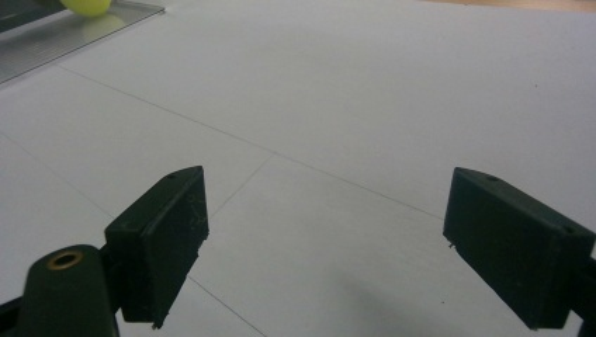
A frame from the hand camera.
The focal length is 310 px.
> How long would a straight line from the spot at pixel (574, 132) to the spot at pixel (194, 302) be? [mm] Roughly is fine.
243
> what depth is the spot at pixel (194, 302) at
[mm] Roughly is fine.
141
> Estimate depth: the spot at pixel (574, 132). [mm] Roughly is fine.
192
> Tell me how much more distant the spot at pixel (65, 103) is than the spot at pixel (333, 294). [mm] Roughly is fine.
151
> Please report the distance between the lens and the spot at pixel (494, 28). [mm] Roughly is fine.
301
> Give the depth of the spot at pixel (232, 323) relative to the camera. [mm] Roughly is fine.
133
